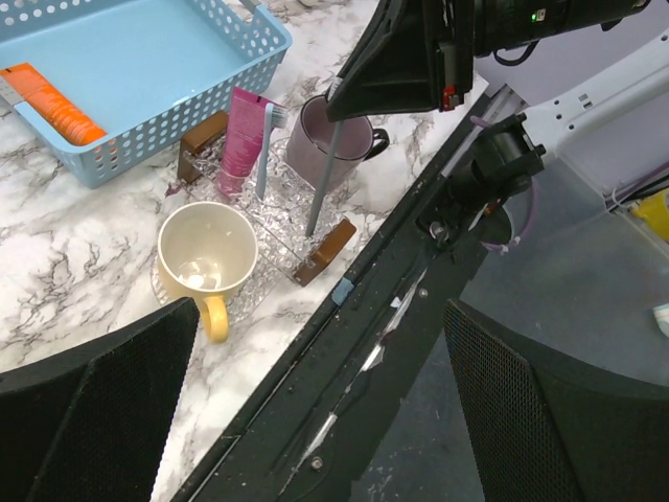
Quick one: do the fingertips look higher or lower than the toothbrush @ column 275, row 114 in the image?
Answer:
lower
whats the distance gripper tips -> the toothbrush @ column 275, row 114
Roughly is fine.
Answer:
roughly 8 in
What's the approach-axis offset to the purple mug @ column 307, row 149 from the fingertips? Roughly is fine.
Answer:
roughly 12 in
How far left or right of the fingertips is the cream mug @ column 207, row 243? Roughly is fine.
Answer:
5 in left
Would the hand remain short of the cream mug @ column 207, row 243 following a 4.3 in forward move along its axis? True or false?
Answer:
true
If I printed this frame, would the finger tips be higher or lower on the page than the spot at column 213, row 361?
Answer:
higher
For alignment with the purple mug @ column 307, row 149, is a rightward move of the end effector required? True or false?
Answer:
false
